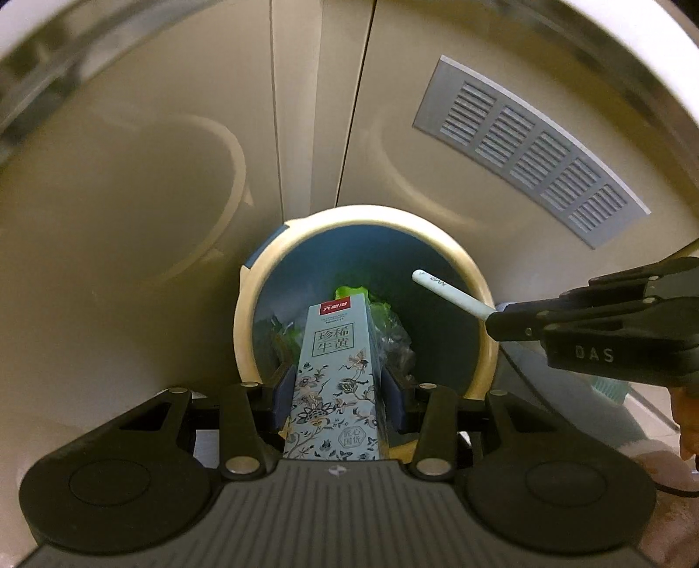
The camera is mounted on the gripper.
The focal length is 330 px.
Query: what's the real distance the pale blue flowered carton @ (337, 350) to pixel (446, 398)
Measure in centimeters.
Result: Straight line: 7.4 centimeters.
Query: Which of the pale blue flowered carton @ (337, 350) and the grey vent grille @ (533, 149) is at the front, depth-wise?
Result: The pale blue flowered carton is in front.
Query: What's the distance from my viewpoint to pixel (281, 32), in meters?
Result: 0.182 meters or so.
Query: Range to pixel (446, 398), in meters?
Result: The depth is 0.092 meters.
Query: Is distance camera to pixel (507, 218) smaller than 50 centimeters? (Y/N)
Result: Y.
